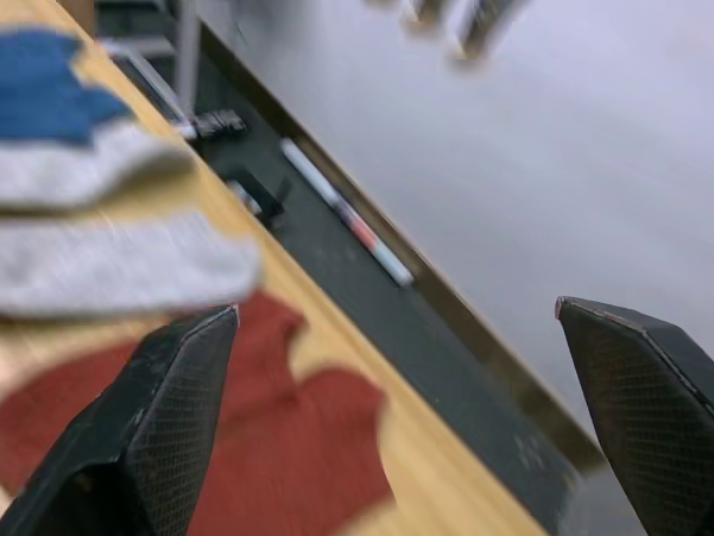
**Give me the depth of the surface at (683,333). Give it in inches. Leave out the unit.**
2.9

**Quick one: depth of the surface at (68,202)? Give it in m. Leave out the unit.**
0.335

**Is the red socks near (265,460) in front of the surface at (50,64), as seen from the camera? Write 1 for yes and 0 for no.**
1

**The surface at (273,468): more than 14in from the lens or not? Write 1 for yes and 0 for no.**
0

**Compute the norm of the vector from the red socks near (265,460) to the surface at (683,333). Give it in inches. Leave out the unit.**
9.4

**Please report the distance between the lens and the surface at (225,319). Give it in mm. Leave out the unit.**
95

